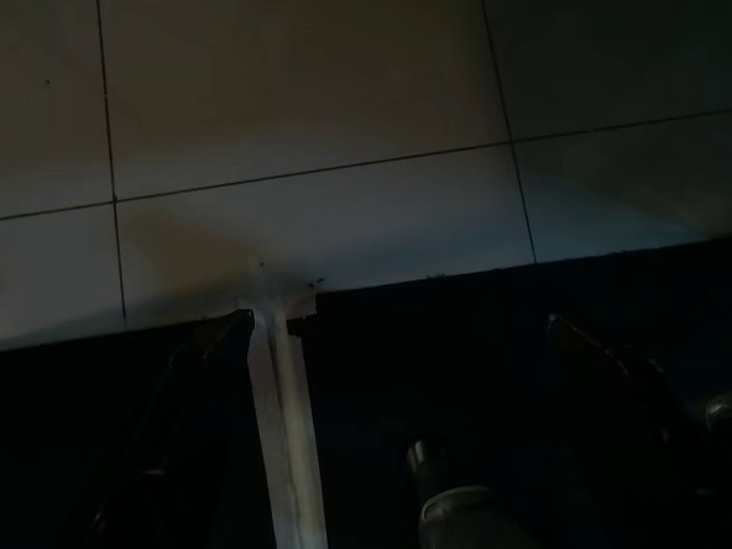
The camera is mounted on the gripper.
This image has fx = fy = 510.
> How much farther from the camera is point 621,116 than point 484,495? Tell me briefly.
Depth-wise, point 621,116 exceeds point 484,495 by 315 millimetres.
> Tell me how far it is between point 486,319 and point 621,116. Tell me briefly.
Point 486,319 and point 621,116 are 360 millimetres apart.
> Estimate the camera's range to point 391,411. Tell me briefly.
In camera coordinates, point 391,411 has a depth of 637 millimetres.
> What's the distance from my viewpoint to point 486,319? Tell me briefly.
The depth of point 486,319 is 654 millimetres.
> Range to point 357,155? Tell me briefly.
The z-distance from the camera to point 357,155 is 704 millimetres.
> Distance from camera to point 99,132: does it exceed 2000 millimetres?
No.
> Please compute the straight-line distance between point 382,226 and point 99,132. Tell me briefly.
The 3D distance between point 382,226 and point 99,132 comes to 429 millimetres.
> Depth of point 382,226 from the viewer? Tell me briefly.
From the lens, point 382,226 is about 677 millimetres away.
